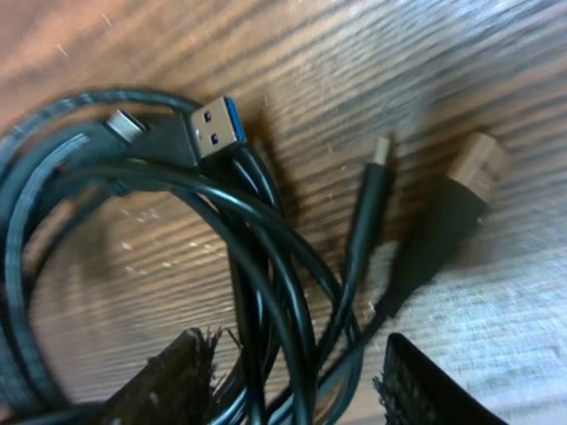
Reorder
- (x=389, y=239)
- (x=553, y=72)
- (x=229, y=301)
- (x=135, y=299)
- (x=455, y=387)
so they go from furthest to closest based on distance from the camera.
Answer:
1. (x=135, y=299)
2. (x=229, y=301)
3. (x=389, y=239)
4. (x=553, y=72)
5. (x=455, y=387)

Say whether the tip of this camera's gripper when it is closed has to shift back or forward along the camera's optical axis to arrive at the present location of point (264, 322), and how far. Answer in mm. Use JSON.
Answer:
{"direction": "forward", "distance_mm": 22}

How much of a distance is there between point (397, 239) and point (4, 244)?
15.0 cm

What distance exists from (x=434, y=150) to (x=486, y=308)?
1.91 inches

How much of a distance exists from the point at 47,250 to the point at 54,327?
0.044 metres

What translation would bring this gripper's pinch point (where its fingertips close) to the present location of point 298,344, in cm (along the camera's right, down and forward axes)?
(0.0, 0.2, 1.2)

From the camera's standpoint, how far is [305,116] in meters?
0.111

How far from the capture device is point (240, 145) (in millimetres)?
107

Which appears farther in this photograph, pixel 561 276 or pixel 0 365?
pixel 0 365

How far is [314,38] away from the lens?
10.3 cm

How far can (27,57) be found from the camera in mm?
146

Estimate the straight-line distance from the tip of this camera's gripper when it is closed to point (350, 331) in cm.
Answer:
3.0

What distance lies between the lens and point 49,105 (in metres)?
0.149

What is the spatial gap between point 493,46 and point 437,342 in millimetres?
85

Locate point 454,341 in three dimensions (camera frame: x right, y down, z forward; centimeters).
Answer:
(5.2, 3.9, 11.4)

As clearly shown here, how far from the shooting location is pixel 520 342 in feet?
0.348

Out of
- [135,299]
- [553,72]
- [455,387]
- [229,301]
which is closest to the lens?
[455,387]

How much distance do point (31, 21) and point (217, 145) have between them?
9.4 cm

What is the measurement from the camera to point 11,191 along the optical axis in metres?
0.151

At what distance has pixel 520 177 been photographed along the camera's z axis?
9.4 cm

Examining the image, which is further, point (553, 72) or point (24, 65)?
point (24, 65)

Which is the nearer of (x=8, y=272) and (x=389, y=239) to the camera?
(x=389, y=239)

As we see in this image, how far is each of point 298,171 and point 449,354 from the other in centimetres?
7.3

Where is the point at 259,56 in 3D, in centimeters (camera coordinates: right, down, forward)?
(-0.7, -4.5, 11.1)

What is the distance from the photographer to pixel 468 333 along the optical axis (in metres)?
0.111

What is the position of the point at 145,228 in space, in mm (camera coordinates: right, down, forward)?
(-52, 6, 149)

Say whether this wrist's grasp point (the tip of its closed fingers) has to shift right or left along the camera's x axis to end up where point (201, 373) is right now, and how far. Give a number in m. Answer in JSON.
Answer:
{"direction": "left", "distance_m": 0.021}
